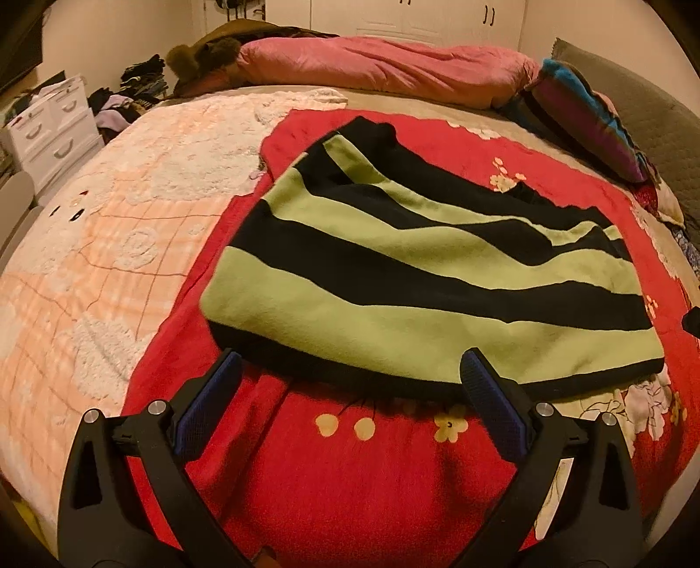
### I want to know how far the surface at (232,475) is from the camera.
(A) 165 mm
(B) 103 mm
B

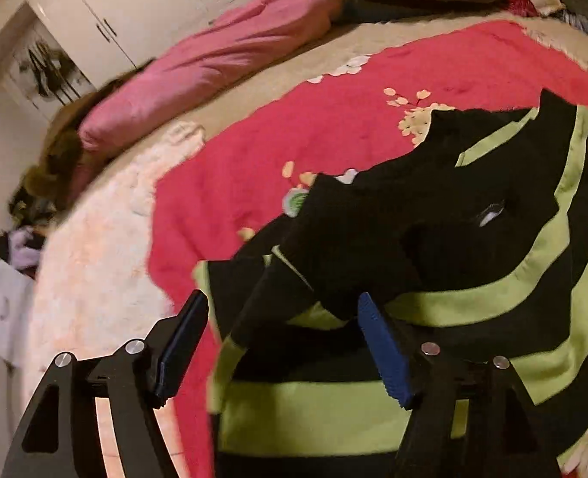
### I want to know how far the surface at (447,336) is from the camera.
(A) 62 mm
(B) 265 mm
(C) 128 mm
C

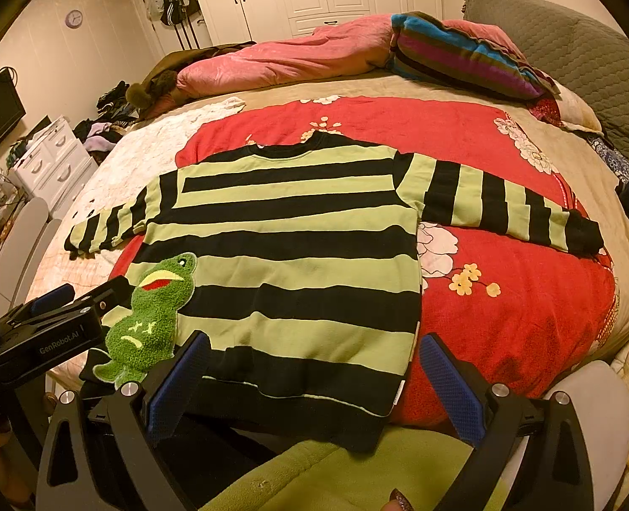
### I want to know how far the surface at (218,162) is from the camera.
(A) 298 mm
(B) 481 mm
B

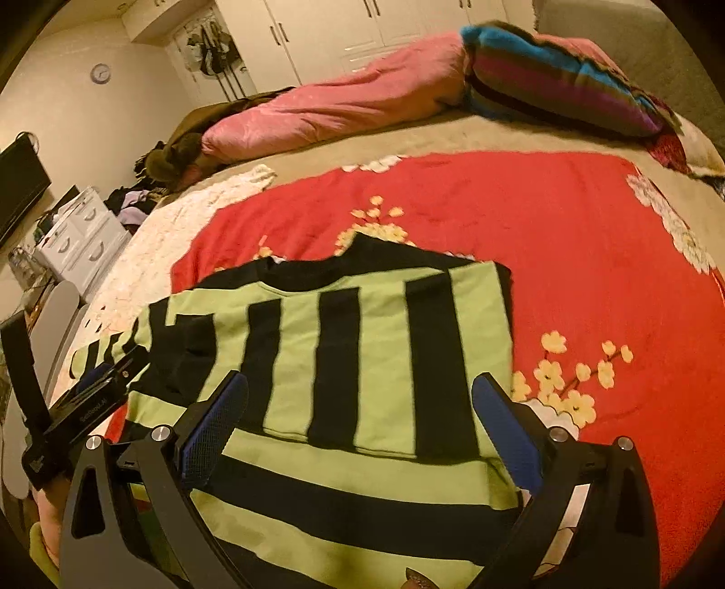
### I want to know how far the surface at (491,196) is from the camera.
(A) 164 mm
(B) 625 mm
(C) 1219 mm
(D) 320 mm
D

